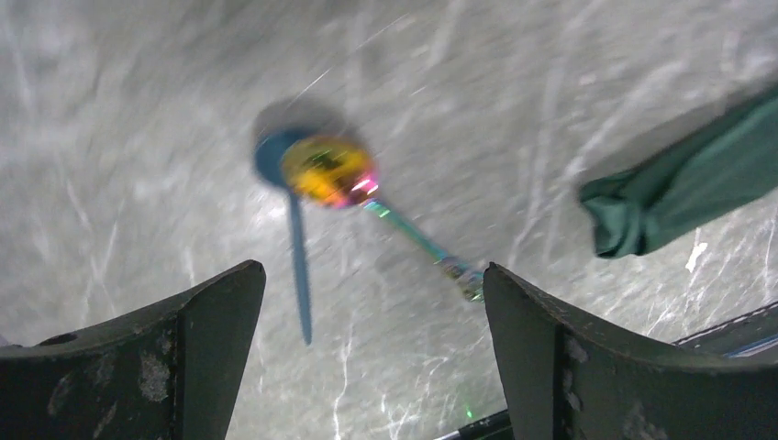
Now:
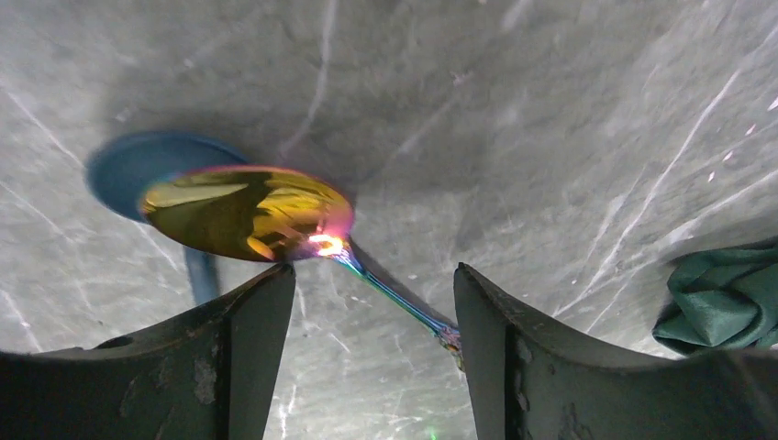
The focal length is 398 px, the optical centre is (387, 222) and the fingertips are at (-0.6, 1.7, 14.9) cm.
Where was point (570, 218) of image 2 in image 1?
[502, 162]
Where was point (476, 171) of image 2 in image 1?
[438, 140]
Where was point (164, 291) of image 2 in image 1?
[271, 242]
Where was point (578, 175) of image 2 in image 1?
[496, 135]
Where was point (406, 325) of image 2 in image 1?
[420, 259]
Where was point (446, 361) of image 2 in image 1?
[453, 292]
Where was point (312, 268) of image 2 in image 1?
[355, 216]
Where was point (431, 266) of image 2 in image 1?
[427, 207]
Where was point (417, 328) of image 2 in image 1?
[428, 261]
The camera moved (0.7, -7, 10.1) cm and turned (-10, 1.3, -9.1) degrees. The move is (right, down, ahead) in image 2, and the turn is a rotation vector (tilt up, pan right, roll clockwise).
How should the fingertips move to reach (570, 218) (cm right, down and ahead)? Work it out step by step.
Match in image 1: (502, 162)
Lens distortion: small
Without the rotation = (502, 162) rotated by (10, -1.3, 9.1) degrees = (510, 109)
Disparity in y = 109 − 218 = -109 px
Pixels from centre = 109 − 222 = -113 px
Depth = (focal length × move down − pixels from centre × move ahead) ÷ disparity = (398 × (-7) − (-113) × 10.1) ÷ (-109) = (-2786 − (-1141.3)) ÷ (-109) = -1644.7 ÷ (-109) = 15.1 cm
Right of the camera = (x − centre x) × depth ÷ focal length = (570 − 387) × 15.1 ÷ 398 = 6.9 cm
Down from the camera = (y − centre y) × depth ÷ focal length = (218 − 222) × 15.1 ÷ 398 = -0.2 cm
Offset = (right, down, depth) − fingertips = (6.9, -0.2, 15.1) − (-0.6, 1.7, 14.9) = (7.5, -1.9, 0.2) cm
Between the fingers? no
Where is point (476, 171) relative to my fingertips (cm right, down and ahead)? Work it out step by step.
Match in image 1: (438, 140)
Lens distortion: small
Without the rotation = (438, 140) rotated by (10, -1.3, 9.1) degrees = (450, 74)
Disparity in y = 74 − 171 = -97 px
Pixels from centre = 74 − 222 = -148 px
Depth = (focal length × move down − pixels from centre × move ahead) ÷ disparity = (398 × (-7) − (-148) × 10.1) ÷ (-97) = (-2786 − (-1494.8)) ÷ (-97) = -1291.2 ÷ (-97) = 13.3 cm
Right of the camera = (x − centre x) × depth ÷ focal length = (476 − 387) × 13.3 ÷ 398 = 3.0 cm
Down from the camera = (y − centre y) × depth ÷ focal length = (171 − 222) × 13.3 ÷ 398 = -1.7 cm
Offset = (right, down, depth) − fingertips = (3.0, -1.7, 13.3) − (-0.6, 1.7, 14.9) = (3.6, -3.4, -1.6) cm
Between the fingers? no
